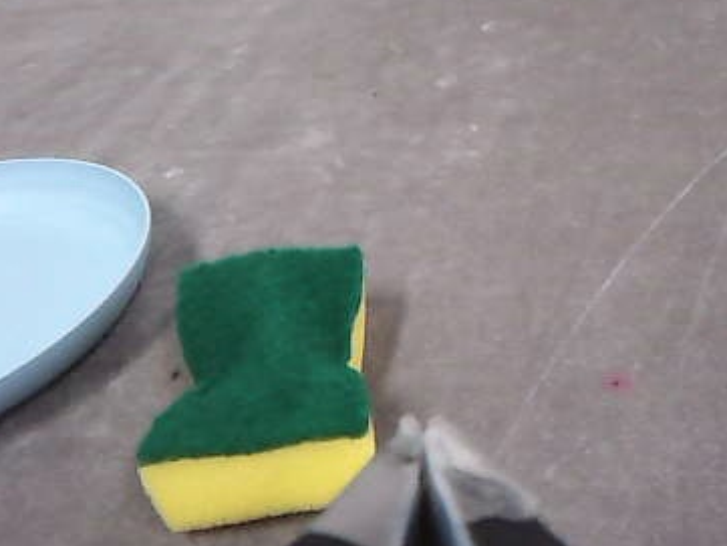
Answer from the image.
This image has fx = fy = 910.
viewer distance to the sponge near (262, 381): 27.5cm.
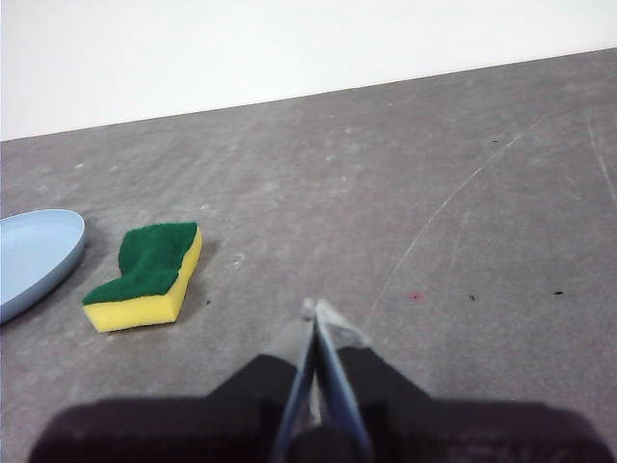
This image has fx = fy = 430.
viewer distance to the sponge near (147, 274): 33.2cm.
